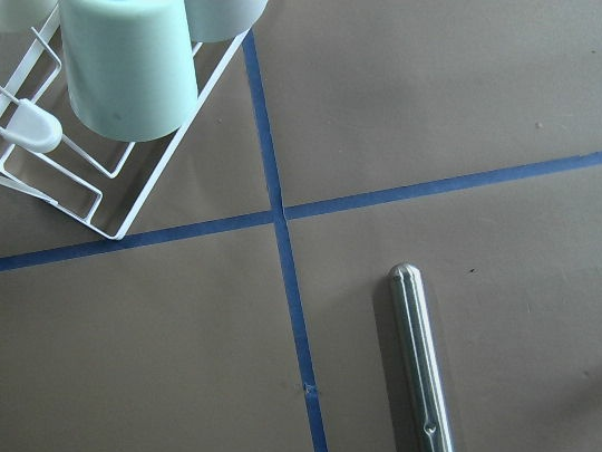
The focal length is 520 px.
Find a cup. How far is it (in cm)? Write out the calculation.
Pixel: (132, 86)
Endpoints: (67, 74), (192, 60)
Size in pixels = √((192 - 67)² + (74 - 60)²) = 126 px
Physical size ≈ 6.7 cm
Distance = focal length × physical size / size in pixels = 520 × 6.7 / 126 = 27.7 cm
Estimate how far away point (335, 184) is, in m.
0.393
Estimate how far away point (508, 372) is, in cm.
38.9
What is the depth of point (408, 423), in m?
0.389
